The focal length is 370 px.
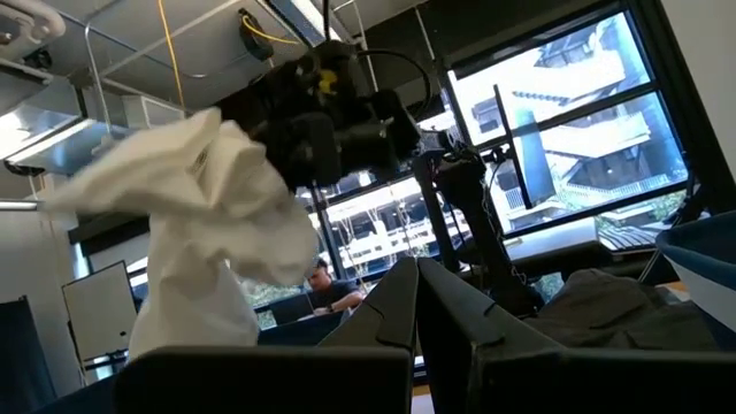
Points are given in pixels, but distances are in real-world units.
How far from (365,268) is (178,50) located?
7.679 feet

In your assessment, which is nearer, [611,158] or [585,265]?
[585,265]

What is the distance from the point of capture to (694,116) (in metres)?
0.63

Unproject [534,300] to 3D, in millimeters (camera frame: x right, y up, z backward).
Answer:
(298, -164, -678)

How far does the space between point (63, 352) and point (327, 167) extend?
4.63m

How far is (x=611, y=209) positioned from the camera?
2.92 meters

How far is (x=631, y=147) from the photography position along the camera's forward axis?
2903 mm

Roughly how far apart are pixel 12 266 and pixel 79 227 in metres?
0.68

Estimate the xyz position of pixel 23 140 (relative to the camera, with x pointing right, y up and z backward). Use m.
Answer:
(-2.743, 0.553, -2.903)

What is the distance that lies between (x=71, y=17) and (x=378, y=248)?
107.99 inches

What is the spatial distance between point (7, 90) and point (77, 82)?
0.60 m

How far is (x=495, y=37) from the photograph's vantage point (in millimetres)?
2978

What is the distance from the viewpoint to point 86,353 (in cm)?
355.3

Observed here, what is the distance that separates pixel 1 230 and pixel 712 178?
4.97m

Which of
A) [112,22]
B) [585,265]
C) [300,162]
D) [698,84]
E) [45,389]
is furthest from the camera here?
[45,389]

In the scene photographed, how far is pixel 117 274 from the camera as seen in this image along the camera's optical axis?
349.7 centimetres

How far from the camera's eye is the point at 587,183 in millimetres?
2993

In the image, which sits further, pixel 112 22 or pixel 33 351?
pixel 33 351

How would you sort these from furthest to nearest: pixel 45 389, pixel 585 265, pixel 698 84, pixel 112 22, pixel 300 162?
pixel 45 389, pixel 112 22, pixel 585 265, pixel 698 84, pixel 300 162

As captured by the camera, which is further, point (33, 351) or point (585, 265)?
point (33, 351)

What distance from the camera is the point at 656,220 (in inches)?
111.24

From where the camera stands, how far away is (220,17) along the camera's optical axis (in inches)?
104.66

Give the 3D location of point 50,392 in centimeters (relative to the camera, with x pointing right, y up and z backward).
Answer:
(-300.2, -169.8, -344.2)
